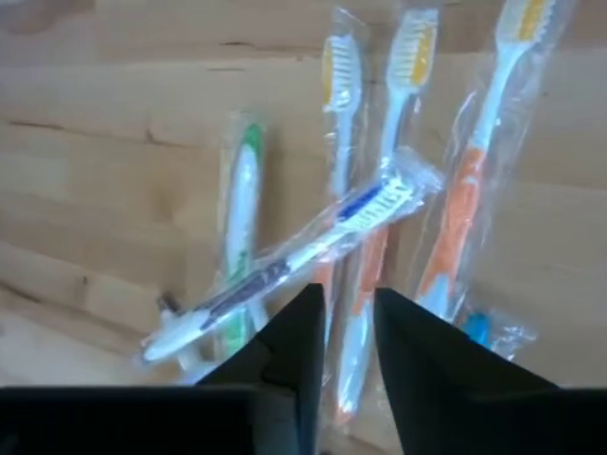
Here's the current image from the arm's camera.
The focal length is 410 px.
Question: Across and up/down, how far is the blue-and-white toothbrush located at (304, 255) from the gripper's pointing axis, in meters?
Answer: 0.015 to the left and 0.027 down

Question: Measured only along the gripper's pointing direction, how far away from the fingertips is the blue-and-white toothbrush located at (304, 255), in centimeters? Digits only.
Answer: 9.5

